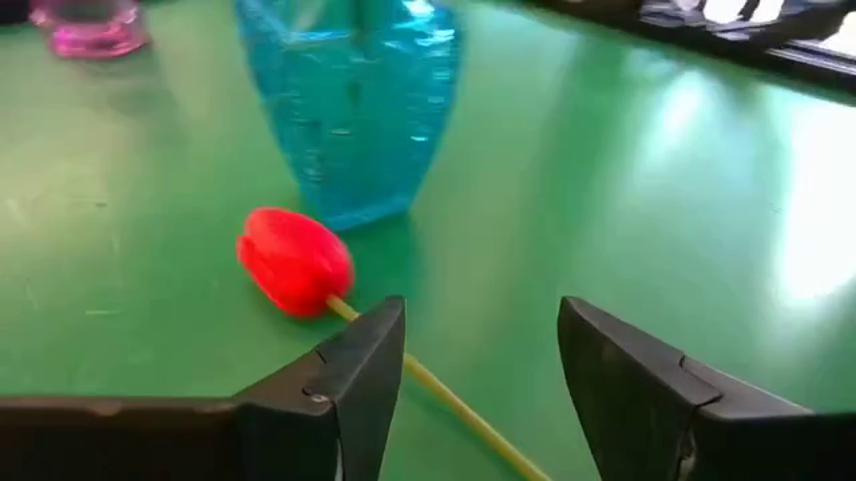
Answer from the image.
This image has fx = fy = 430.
Tell me how far the end effector's fingertips are from the red bud at pixel 296,261. Use metres. -> 0.090 metres
